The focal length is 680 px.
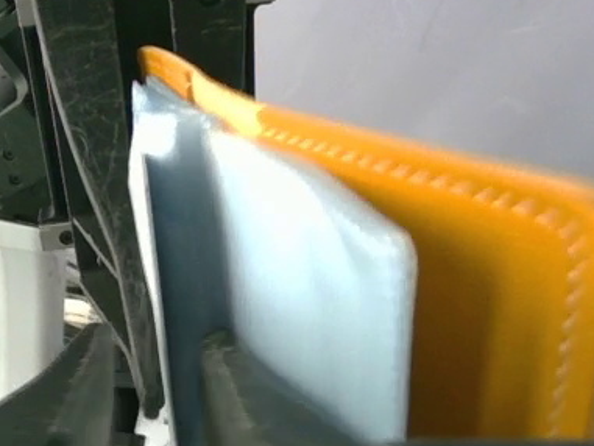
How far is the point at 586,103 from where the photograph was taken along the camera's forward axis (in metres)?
0.681

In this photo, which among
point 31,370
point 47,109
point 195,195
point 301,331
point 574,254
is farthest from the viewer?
point 31,370

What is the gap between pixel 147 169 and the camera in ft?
0.456

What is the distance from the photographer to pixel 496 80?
2.181ft

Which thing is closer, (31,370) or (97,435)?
(97,435)

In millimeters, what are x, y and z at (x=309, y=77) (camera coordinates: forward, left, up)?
(653, -9, 136)

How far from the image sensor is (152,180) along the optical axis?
0.455ft

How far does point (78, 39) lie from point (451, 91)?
20.87 inches

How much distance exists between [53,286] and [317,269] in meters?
0.284

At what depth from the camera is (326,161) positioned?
109 mm

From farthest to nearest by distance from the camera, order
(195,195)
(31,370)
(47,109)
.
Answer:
(31,370)
(47,109)
(195,195)

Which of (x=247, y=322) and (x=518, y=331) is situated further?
(x=247, y=322)

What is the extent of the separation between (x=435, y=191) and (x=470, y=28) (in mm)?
579

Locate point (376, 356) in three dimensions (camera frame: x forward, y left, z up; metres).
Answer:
(0.095, -0.010, -0.018)

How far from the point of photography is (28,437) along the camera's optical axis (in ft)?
0.254

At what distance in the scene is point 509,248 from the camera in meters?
0.090

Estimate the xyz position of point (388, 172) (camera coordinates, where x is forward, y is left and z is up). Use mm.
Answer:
(101, -13, 7)

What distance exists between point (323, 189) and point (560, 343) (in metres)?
0.037

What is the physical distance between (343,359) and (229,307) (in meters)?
0.037

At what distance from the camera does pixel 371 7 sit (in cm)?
61.9

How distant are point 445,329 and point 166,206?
0.064 metres

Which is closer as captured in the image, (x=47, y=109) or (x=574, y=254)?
(x=574, y=254)

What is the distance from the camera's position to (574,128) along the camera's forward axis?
2.282 feet
